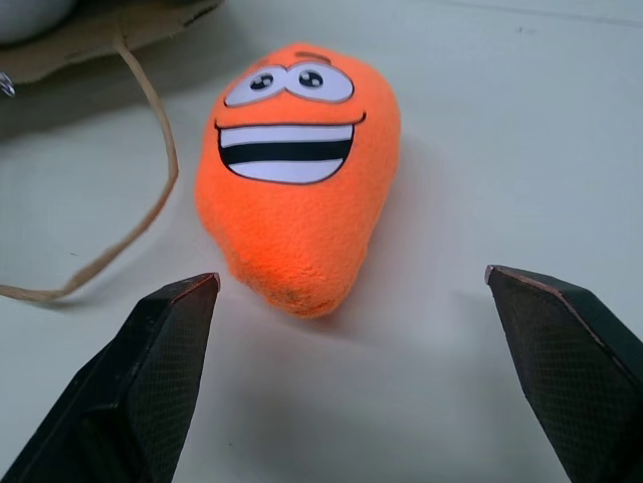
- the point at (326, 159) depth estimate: 12 centimetres.
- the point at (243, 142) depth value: 12 centimetres.
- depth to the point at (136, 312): 7 centimetres.
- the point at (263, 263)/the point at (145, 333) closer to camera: The point at (145, 333).
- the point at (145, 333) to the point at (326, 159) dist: 7 centimetres.
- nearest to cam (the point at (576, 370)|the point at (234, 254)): The point at (576, 370).
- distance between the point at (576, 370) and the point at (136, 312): 8 centimetres.
